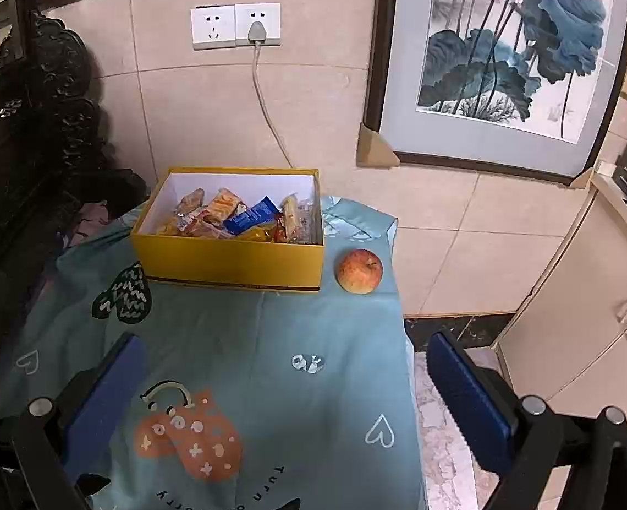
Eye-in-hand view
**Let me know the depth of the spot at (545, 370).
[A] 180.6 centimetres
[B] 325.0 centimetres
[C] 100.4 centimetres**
C

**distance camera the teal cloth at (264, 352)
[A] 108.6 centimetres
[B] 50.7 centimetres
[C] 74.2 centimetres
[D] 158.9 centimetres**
B

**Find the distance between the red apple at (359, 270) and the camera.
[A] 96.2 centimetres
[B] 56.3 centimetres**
B

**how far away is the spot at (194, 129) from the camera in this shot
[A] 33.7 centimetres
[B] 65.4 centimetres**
B

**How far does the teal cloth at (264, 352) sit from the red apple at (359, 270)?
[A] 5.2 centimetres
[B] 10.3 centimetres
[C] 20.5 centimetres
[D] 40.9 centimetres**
C

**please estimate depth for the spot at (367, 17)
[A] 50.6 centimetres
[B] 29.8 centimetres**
A

